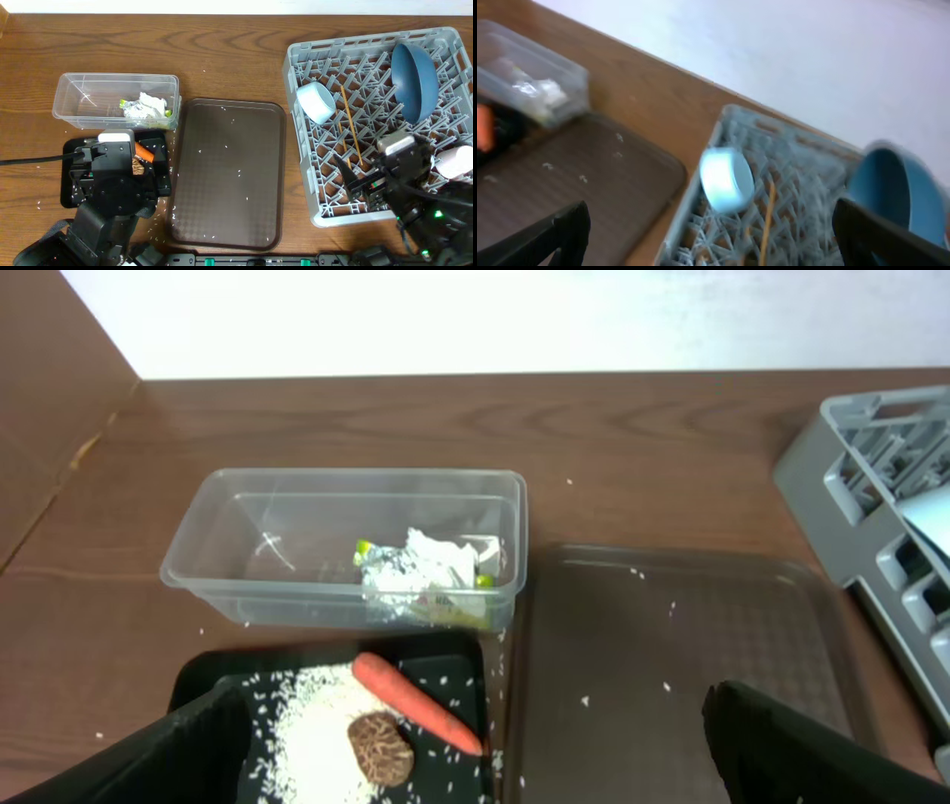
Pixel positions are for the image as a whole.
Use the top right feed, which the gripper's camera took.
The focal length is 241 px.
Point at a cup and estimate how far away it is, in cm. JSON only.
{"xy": [727, 177], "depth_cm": 37.8}
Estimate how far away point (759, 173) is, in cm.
52.9
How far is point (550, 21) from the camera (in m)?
0.814
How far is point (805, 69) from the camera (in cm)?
60.3
